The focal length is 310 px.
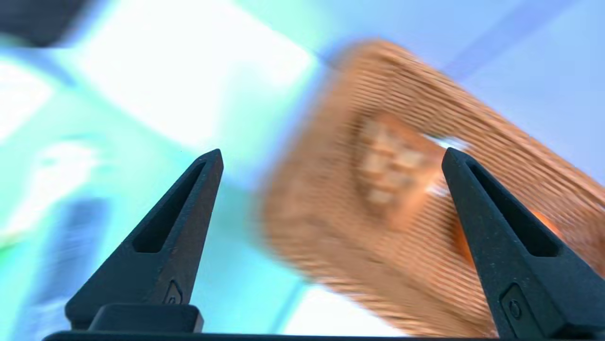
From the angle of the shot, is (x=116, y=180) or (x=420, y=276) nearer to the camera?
(x=116, y=180)

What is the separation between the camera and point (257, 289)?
0.28 m

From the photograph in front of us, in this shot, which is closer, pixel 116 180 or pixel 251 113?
pixel 116 180

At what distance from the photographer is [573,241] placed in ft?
0.97

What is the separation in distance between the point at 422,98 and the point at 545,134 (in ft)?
0.35

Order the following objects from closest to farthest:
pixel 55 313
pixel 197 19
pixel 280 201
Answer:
pixel 280 201, pixel 55 313, pixel 197 19

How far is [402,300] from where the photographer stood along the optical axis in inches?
9.87

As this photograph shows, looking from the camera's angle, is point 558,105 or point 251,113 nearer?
point 558,105

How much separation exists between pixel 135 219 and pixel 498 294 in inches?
10.94

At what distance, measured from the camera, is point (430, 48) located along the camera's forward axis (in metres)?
0.25

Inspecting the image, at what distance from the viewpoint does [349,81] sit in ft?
0.81

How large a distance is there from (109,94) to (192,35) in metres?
0.10

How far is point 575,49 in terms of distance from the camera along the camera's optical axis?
7.66 inches

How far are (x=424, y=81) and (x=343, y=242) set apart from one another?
0.16 meters

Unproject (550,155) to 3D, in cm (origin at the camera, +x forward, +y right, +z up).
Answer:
(27.0, 21.8, 1.6)

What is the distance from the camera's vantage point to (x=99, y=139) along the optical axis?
27.7cm

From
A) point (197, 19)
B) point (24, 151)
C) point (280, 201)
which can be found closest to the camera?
point (280, 201)

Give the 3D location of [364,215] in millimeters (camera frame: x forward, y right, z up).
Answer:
(304, 59, -42)

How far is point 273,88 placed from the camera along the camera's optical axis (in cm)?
32.3

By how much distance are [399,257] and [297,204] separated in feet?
0.40

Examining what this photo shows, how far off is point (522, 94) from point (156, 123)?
1.040ft

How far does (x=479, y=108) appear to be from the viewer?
264mm

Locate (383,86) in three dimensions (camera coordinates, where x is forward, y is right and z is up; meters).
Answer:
(0.270, 0.069, 0.076)
